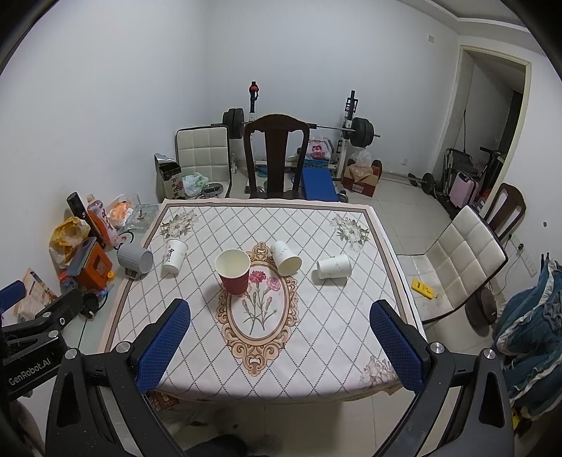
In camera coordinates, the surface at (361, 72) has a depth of 168.8 cm.
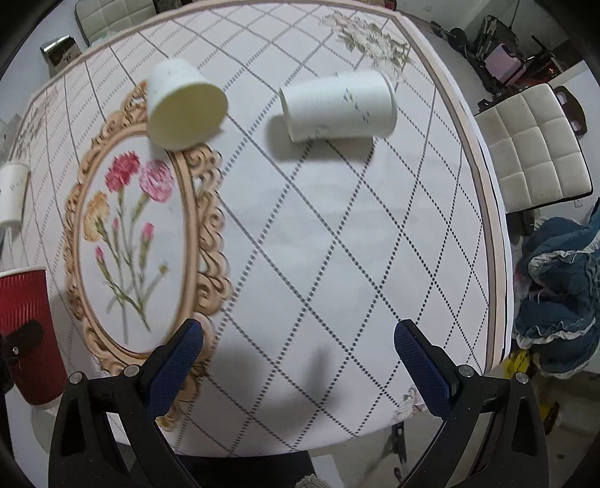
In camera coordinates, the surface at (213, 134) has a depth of 19.0 cm.
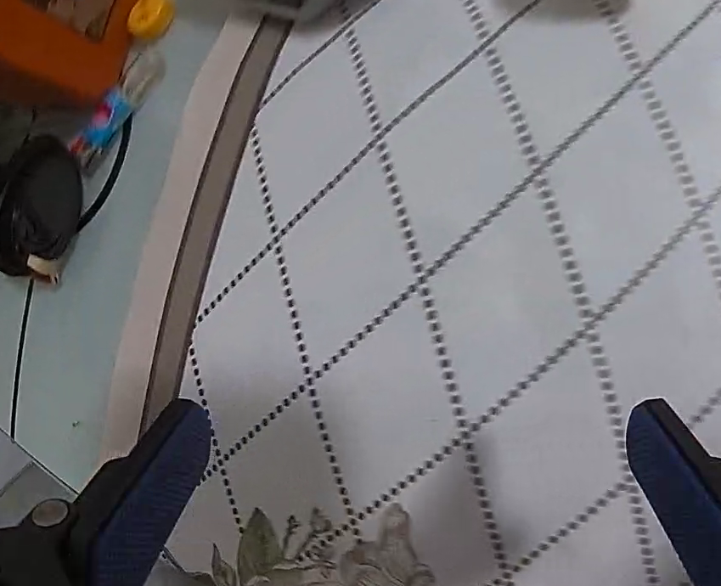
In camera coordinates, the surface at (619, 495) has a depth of 17.1 cm.
